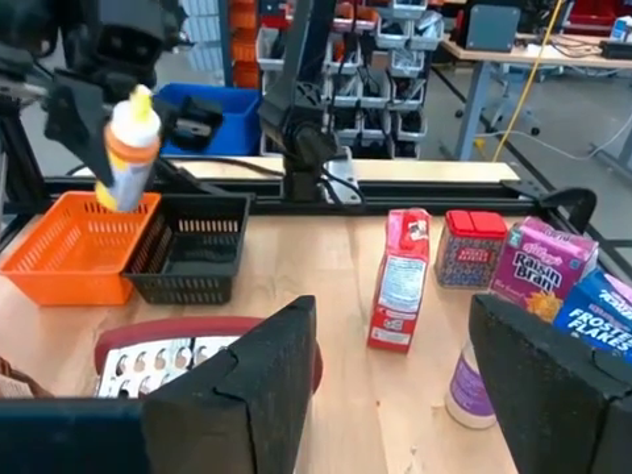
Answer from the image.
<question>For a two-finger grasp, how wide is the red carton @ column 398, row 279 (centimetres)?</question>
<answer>4.0 centimetres.</answer>
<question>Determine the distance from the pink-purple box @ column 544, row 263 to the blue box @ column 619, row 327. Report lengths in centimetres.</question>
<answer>8.5 centimetres.</answer>
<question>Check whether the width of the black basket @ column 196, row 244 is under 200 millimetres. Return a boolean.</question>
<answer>True</answer>
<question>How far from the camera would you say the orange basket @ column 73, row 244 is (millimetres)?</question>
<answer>517 millimetres.</answer>
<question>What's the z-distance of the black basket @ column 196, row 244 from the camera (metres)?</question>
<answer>0.561 metres.</answer>
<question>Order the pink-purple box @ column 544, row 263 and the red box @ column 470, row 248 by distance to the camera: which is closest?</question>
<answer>The pink-purple box.</answer>
